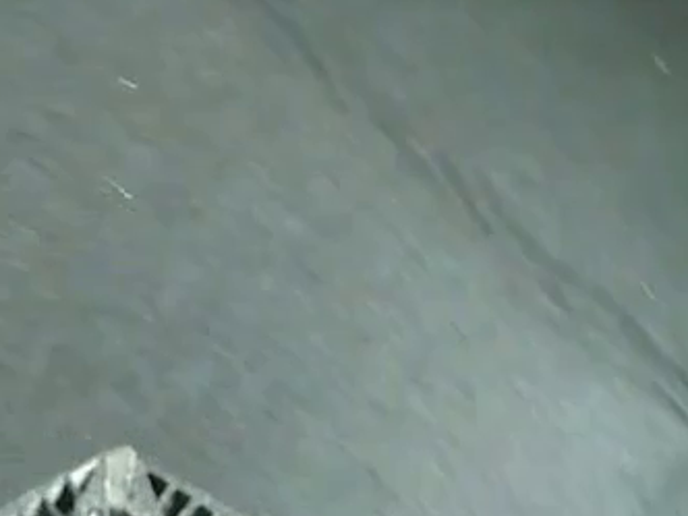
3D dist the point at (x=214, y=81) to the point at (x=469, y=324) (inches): 3.8
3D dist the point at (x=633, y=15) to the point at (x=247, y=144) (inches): 5.0
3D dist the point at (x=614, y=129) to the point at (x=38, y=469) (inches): 6.9
